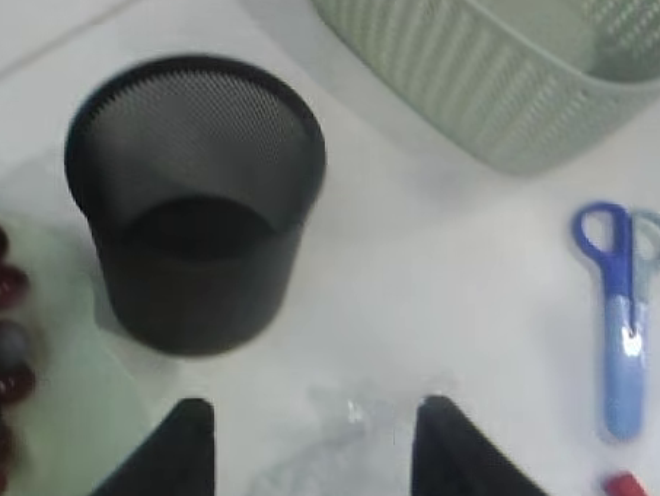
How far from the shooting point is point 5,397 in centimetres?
25.6

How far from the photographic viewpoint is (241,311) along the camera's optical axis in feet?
0.881

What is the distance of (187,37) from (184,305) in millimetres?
191

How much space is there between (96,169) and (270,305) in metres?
0.088

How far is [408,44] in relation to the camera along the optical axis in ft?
1.121

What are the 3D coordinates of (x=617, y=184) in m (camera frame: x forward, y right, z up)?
(0.384, 0.150, 0.033)

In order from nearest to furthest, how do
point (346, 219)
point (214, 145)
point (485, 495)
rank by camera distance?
point (485, 495)
point (214, 145)
point (346, 219)

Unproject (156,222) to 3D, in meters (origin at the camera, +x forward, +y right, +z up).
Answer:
(0.319, -0.078, 0.011)

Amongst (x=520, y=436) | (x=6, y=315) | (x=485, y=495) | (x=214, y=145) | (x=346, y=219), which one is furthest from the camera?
(x=346, y=219)

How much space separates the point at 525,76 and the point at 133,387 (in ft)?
0.650

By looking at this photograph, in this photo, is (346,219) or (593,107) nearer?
(593,107)

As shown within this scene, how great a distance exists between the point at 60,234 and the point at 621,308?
260mm

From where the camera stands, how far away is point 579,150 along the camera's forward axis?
0.351m

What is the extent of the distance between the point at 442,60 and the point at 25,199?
20.0cm

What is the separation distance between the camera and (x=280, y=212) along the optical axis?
0.303 m

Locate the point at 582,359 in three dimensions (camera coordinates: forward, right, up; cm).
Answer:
(33.4, 11.5, -5.1)

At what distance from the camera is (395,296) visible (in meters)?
0.332

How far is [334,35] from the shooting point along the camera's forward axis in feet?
1.313

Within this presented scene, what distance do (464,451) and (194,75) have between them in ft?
0.627

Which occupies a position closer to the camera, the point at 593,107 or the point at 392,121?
the point at 593,107

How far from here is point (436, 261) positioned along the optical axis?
1.130 ft

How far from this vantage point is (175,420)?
105mm

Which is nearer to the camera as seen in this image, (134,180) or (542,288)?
(134,180)
